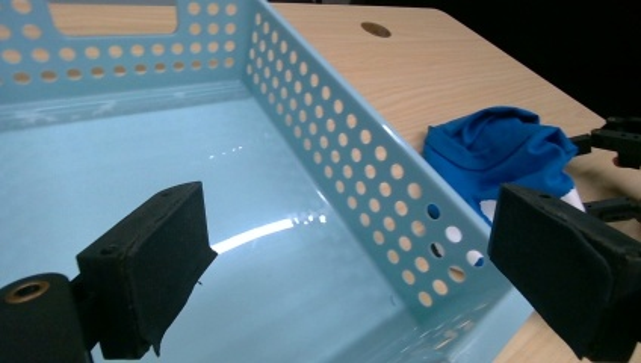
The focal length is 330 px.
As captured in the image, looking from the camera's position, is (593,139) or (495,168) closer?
(495,168)

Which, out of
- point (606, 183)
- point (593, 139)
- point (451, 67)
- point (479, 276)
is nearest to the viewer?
point (479, 276)

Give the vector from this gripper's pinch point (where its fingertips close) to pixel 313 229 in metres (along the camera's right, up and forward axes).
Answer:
(-0.014, -0.026, 0.116)

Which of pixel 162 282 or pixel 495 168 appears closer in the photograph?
pixel 162 282

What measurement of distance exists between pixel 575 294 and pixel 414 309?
14.4 cm

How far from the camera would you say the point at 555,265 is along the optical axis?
7.1 cm

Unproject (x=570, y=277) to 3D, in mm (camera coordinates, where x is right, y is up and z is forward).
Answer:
(51, -20, 67)

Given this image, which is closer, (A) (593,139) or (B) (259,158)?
(B) (259,158)

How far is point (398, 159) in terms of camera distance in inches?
7.24

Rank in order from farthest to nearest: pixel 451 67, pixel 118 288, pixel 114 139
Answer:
pixel 451 67 → pixel 114 139 → pixel 118 288

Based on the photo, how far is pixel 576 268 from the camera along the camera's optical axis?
6.5 centimetres

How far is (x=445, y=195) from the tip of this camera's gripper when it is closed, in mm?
74

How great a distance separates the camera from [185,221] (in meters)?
0.082

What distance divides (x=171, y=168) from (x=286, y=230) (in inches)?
3.71

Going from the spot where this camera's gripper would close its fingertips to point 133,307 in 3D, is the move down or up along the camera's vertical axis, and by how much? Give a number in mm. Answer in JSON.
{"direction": "down", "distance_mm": 17}

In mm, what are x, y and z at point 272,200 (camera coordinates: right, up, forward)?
(-34, -13, 237)

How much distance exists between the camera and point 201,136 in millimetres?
262

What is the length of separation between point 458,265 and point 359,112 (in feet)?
0.337

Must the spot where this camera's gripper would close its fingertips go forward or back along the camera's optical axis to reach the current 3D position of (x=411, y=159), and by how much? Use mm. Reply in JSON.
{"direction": "forward", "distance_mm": 63}

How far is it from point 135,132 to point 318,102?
5.56 inches

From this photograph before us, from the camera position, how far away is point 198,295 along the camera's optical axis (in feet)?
0.592

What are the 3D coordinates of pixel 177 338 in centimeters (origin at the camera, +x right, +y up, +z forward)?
(-7.2, -7.9, 16.4)

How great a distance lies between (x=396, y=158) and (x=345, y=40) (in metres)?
0.330

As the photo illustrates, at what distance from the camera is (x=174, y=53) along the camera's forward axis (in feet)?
0.888

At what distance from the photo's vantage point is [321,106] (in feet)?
0.754

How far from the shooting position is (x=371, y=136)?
19.8 centimetres

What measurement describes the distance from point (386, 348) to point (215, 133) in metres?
0.200
